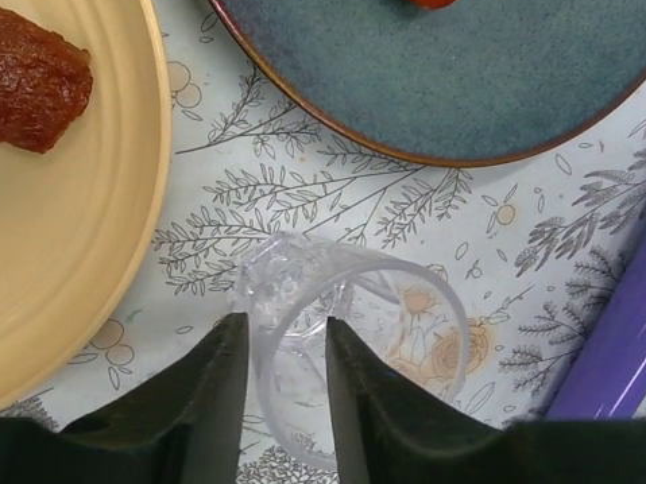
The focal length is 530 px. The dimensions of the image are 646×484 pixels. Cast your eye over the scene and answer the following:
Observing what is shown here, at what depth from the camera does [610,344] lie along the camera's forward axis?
25.0cm

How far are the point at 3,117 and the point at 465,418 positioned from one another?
14.4 cm

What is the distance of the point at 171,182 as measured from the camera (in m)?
0.184

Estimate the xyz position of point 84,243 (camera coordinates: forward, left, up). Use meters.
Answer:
(0.167, 0.077, 0.000)

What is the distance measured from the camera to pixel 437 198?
0.223 metres

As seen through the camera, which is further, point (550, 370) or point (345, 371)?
point (550, 370)

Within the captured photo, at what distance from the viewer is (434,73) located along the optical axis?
19.3 centimetres

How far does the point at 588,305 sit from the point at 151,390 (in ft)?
0.794

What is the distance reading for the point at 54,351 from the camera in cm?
15.8

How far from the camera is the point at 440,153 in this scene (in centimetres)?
18.7

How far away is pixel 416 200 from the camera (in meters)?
0.220

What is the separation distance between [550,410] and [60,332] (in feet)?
0.757

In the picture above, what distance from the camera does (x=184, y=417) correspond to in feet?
0.248

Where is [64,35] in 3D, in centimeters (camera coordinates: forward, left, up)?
(15.5, 7.7, 6.2)

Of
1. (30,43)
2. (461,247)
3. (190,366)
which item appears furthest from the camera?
(461,247)

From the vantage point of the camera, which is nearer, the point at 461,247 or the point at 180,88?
the point at 180,88

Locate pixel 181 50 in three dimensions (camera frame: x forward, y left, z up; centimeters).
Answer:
(17.5, 4.7, 6.3)

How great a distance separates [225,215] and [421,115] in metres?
0.078

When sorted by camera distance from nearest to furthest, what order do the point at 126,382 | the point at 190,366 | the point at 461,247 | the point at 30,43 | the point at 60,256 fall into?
the point at 190,366 < the point at 30,43 < the point at 60,256 < the point at 126,382 < the point at 461,247

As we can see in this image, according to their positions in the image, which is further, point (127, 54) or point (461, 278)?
point (461, 278)

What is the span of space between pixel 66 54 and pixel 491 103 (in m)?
0.144

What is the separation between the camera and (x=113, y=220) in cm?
16.4

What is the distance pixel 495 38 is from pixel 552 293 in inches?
4.87
